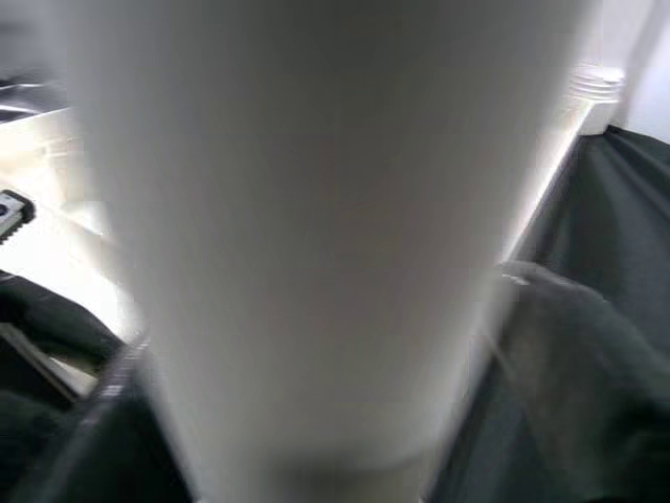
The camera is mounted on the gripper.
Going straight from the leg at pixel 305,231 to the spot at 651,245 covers 0.267 meters.
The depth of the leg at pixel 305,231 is 0.046 meters.
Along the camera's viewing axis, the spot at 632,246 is 0.235 meters out.
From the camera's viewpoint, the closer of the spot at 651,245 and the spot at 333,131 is the spot at 333,131.
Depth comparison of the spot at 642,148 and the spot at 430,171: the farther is the spot at 642,148.
